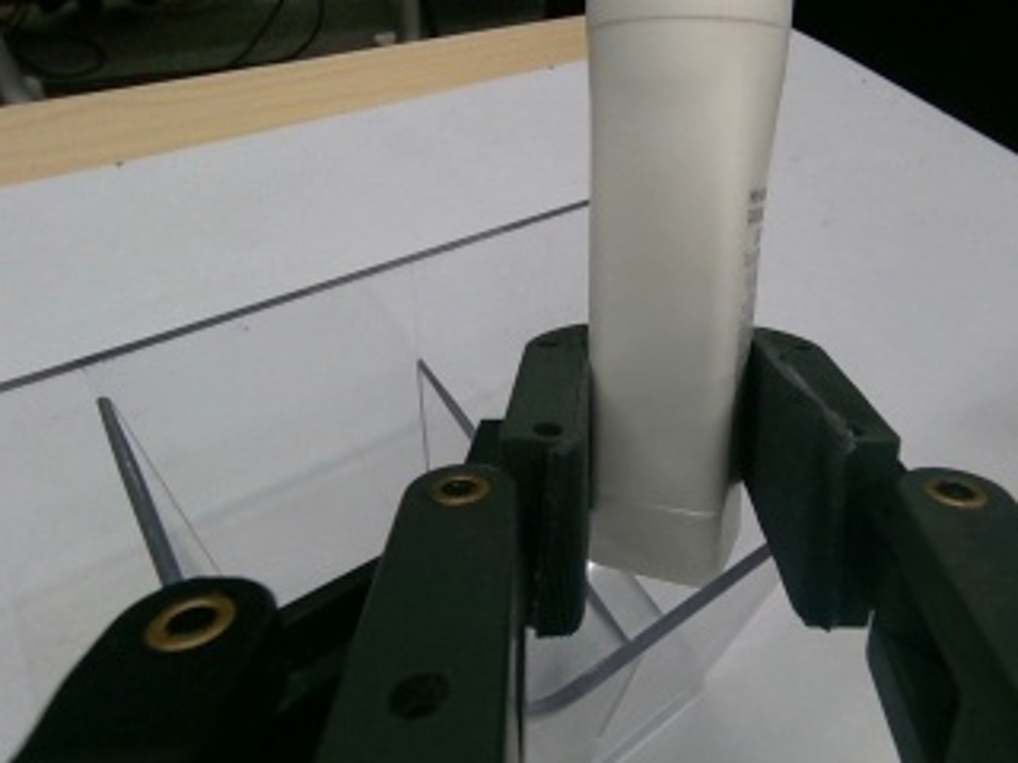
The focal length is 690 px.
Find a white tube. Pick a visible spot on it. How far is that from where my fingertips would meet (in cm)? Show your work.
Where the fingertips would meet: pixel (682, 421), depth ≈ 11.2 cm
White tube: pixel (682, 55), depth ≈ 8.1 cm
Forward = object depth - fingertip depth = 8.1 - 11.2 = -3.1 cm
Right of the fingertips ≈ -0.3 cm
Down from the fingertips ≈ -4.5 cm
Straight-line distance = √(forward² + right² + down²) = √((-3.1)² + (-0.3)² + (-4.5)²) = 5.5 cm
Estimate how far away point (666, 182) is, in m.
0.087
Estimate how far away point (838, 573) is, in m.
0.080
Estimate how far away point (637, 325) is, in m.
0.093
